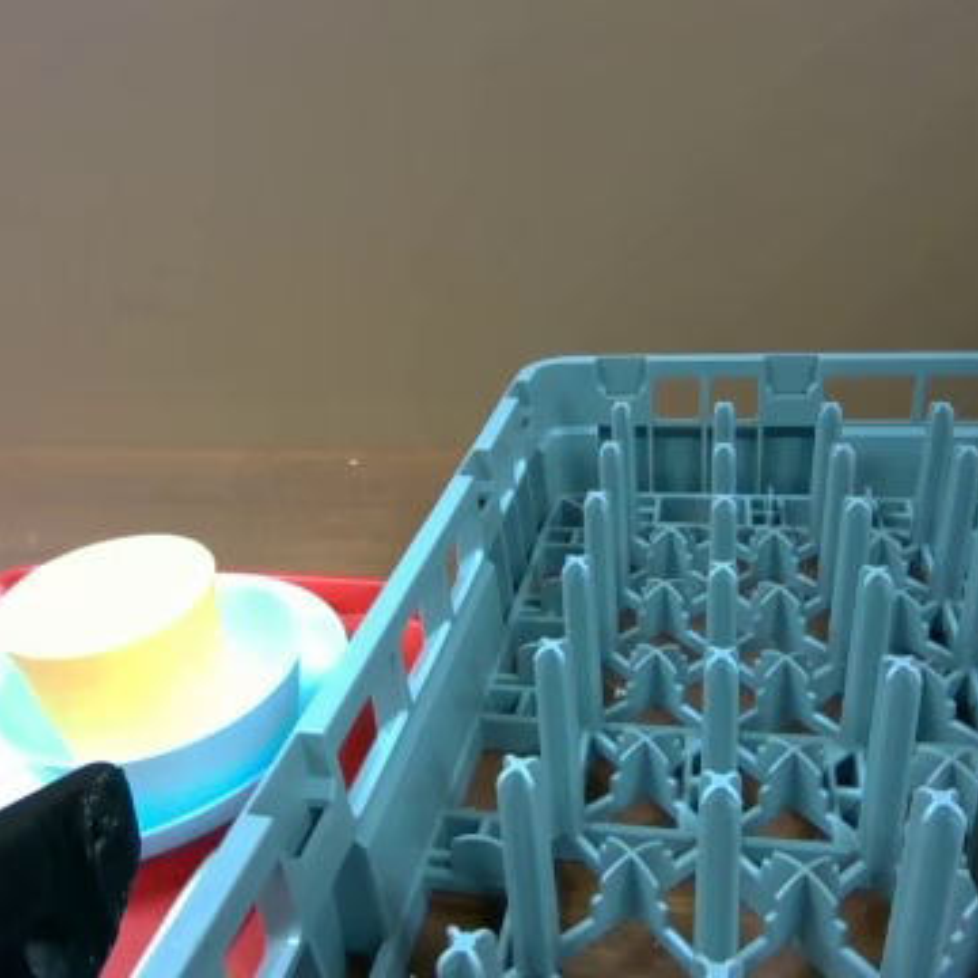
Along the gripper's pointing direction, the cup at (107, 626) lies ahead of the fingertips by 187 mm.
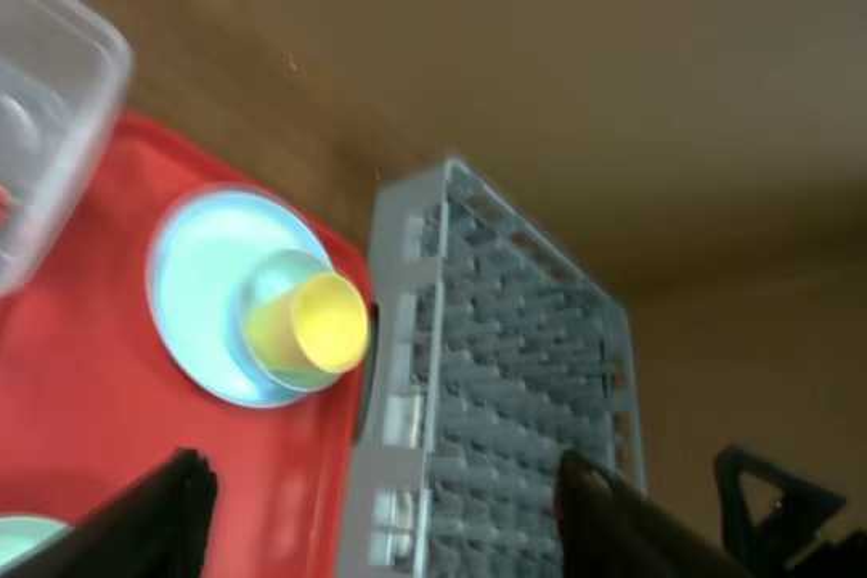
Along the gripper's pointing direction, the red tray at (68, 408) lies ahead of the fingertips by 198 mm.
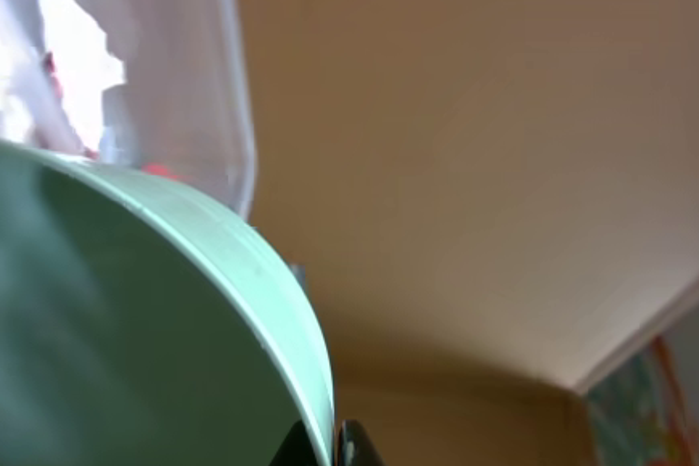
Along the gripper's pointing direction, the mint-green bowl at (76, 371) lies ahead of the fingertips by 44 mm.
